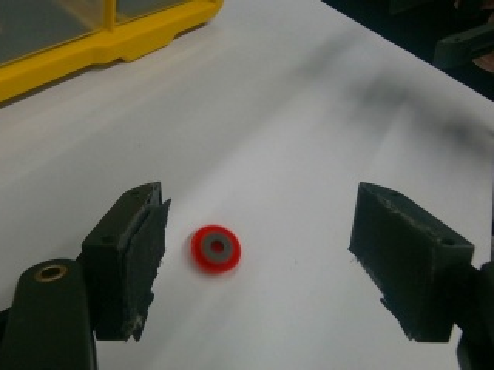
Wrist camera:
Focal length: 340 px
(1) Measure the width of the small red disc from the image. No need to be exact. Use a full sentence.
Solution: The real-world width of the small red disc is close to 3cm.
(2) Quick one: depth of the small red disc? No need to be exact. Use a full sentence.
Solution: The estimated depth of the small red disc from the camera is 19cm.
